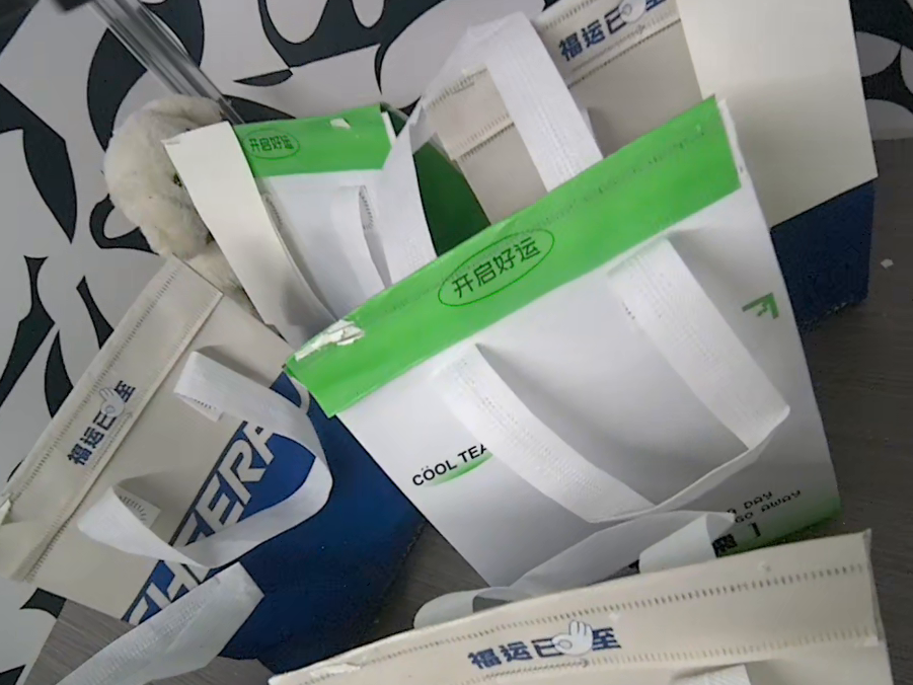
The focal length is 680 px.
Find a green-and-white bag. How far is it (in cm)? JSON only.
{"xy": [573, 384], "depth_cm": 27.0}
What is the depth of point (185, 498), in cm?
42.5
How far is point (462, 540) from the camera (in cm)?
32.9
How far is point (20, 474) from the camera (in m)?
0.373
